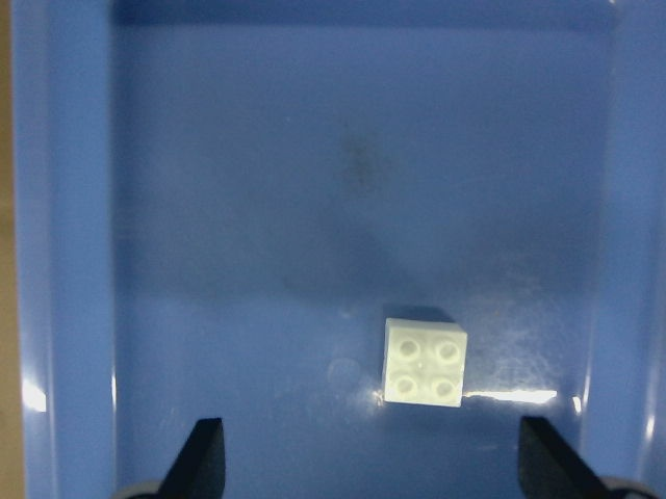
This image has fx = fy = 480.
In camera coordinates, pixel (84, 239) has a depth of 206 mm.
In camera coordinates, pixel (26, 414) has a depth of 191 mm.
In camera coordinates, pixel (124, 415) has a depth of 230 mm.
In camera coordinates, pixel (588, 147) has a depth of 213 mm.
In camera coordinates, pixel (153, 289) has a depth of 227 mm.
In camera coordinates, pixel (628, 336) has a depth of 203 mm.
